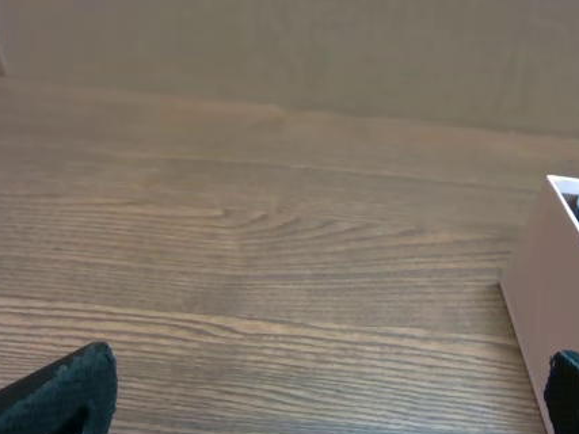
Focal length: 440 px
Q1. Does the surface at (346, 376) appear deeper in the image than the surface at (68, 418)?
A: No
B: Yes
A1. B

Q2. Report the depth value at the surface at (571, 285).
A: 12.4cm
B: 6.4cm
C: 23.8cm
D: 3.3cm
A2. C

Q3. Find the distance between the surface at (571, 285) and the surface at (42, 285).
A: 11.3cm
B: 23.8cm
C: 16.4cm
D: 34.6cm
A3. D

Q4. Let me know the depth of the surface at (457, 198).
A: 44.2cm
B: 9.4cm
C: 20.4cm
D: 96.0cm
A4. A

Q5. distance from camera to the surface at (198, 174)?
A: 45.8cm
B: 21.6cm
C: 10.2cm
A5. A

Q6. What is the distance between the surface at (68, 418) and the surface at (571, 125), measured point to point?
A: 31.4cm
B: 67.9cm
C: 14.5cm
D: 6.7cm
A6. B

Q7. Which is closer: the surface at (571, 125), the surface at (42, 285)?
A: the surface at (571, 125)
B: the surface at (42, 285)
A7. B

